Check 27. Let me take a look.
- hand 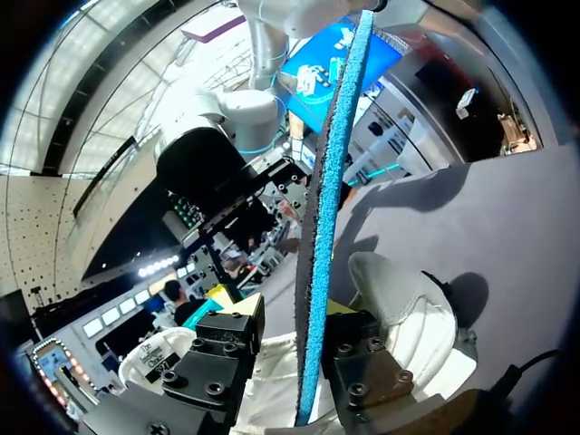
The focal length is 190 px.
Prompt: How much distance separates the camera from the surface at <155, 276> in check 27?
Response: About 16 feet from the camera.

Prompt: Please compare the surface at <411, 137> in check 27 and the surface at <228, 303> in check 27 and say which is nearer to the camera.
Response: Pretty sure it's the surface at <228, 303> in check 27.

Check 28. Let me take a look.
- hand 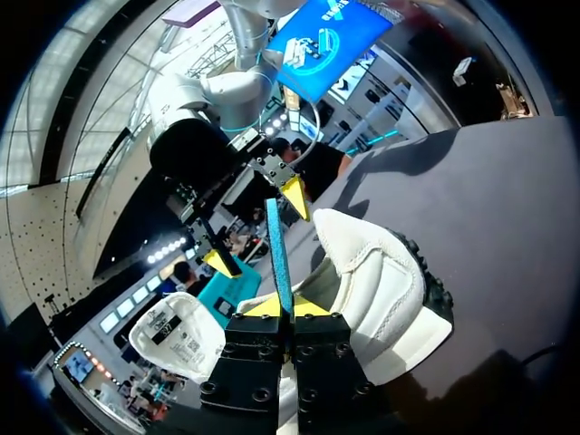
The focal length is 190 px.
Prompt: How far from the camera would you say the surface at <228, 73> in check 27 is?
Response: It's about 14 feet away.

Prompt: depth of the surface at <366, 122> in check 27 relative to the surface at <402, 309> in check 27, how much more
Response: Something like 10 feet.

